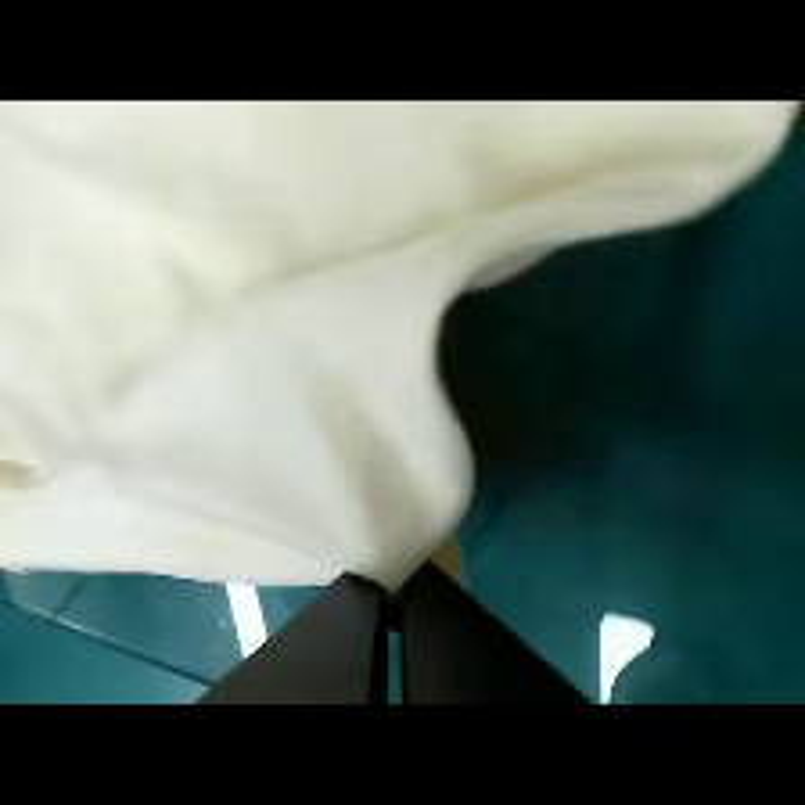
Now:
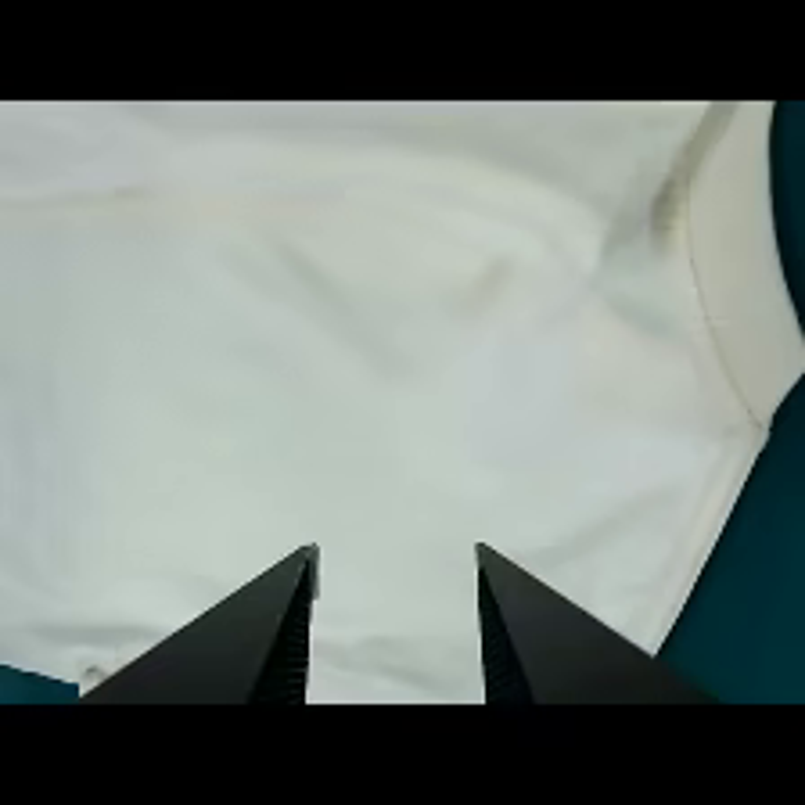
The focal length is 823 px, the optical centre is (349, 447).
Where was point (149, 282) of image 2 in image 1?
out of view
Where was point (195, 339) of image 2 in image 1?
out of view
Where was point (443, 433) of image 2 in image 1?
out of view
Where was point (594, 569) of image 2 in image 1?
out of view
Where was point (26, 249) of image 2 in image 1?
out of view
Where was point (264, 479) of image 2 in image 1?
out of view
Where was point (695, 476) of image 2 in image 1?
out of view
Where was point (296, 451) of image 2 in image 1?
out of view
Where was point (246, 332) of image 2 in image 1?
out of view
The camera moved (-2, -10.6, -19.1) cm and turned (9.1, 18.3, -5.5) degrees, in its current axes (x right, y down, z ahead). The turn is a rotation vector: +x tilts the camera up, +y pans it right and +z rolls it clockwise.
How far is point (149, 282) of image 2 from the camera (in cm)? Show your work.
Match in image 1: out of view, so can't triangulate
Depth ~ 30.2 cm
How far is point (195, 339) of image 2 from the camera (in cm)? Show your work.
Match in image 1: out of view, so can't triangulate
Depth ~ 30.4 cm
